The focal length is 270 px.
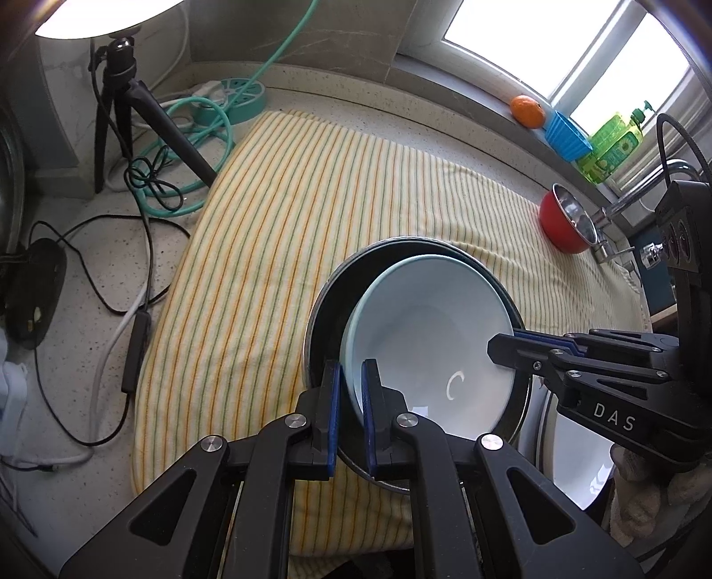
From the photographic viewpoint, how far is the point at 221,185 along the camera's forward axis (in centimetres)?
21.1

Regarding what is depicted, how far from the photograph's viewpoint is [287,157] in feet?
0.809

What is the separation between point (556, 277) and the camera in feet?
0.926

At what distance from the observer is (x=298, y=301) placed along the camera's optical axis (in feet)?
0.650

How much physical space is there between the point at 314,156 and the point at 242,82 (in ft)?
0.764

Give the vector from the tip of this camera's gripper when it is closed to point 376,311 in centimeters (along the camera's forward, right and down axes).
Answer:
(0.6, 1.3, -2.7)

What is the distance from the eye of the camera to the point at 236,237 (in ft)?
0.663

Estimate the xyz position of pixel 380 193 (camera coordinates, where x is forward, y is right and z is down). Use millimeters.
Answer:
(256, 28, -100)

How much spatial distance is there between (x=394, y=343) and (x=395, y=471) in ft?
0.287

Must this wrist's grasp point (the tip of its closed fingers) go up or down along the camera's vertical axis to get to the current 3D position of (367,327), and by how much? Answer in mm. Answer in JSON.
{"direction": "up", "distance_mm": 19}

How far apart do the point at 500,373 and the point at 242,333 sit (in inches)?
6.81

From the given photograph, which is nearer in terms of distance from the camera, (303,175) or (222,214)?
(222,214)

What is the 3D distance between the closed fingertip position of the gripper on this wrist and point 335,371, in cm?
2.6

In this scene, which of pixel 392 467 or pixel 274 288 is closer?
pixel 392 467

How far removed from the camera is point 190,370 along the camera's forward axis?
15.9 centimetres

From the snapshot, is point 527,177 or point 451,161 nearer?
point 451,161

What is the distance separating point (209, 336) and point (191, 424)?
64 mm

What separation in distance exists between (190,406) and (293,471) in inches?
5.04

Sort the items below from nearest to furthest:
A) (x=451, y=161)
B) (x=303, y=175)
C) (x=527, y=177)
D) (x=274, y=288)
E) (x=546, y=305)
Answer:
(x=274, y=288) → (x=303, y=175) → (x=546, y=305) → (x=451, y=161) → (x=527, y=177)

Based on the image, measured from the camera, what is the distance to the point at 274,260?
8.00 inches

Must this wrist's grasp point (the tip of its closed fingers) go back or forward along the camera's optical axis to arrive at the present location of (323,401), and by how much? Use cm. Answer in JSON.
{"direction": "back", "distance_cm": 4.3}

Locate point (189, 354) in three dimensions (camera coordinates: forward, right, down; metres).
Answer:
(0.163, -0.112, 0.040)

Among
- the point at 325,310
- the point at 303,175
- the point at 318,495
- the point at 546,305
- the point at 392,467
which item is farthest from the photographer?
the point at 546,305

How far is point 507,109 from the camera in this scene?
383 millimetres

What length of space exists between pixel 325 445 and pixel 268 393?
112 millimetres

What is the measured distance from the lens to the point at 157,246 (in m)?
0.214

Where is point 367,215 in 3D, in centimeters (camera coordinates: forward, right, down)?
(24.1, 1.5, -7.2)
